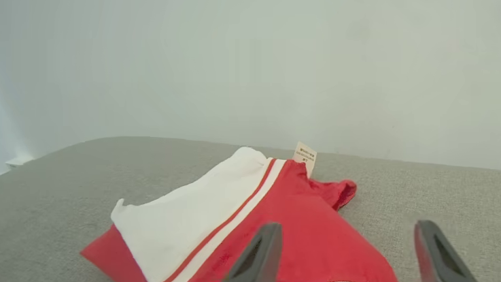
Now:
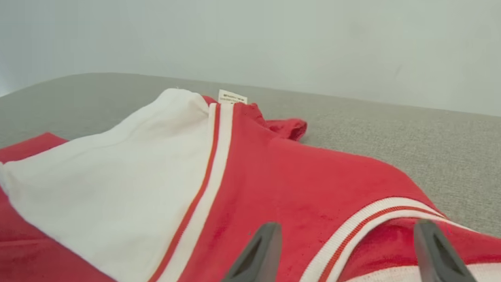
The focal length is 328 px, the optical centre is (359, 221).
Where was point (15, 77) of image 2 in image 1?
[39, 139]
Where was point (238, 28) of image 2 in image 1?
[251, 95]
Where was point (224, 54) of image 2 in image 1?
[238, 117]
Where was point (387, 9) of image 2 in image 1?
[384, 77]
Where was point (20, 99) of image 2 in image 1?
[56, 165]
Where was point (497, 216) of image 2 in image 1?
[490, 265]
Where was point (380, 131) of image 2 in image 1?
[384, 190]
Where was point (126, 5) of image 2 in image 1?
[149, 77]
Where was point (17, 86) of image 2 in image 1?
[39, 147]
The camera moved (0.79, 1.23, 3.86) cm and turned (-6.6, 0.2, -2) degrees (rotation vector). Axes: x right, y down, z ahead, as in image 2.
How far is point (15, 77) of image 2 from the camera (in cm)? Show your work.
Same point in image 1: (39, 139)
Lens distortion: too large to triangulate
Depth by eye ~ 84.7 cm
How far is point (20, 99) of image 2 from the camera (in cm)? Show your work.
Same point in image 1: (56, 165)
Lens distortion: too large to triangulate
Depth by eye ~ 42.8 cm
